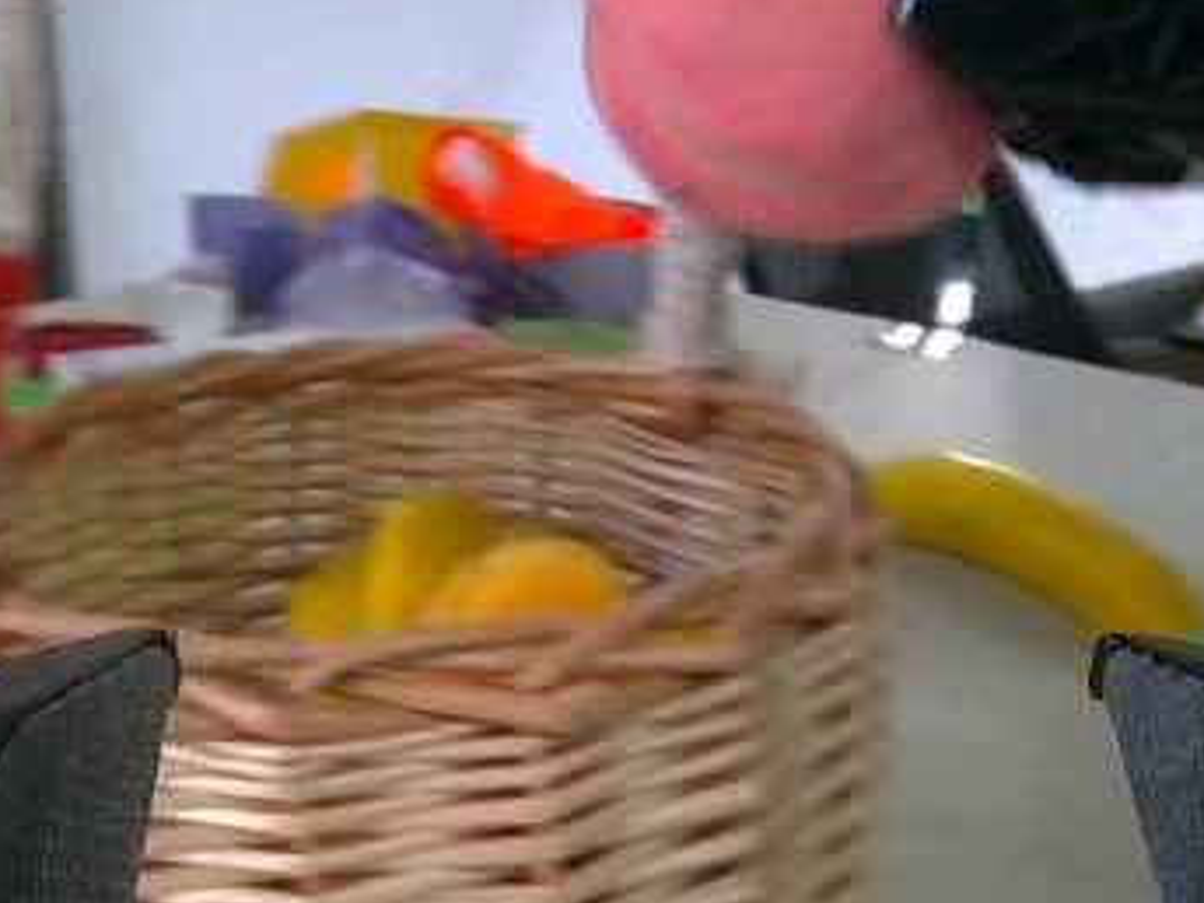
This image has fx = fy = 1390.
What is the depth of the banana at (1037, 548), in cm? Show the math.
Physical size: about 3.4 cm
Edges: (1021, 584), (1063, 495)
Size in pixels = sqrt((1063 - 1021)^2 + (584 - 495)^2) = 98 px
Depth = focal length * physical size / size in pixels = 1390 * 3.4 / 98 = 48.2 cm
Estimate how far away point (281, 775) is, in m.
0.20
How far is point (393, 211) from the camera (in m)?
0.69
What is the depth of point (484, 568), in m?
0.28
